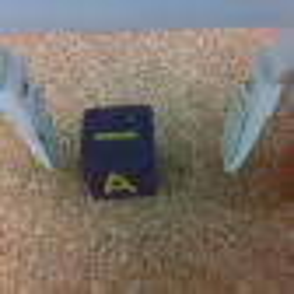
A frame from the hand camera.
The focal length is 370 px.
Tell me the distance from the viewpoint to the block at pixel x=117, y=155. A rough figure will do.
That's 7 inches.
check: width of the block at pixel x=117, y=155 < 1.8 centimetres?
No.
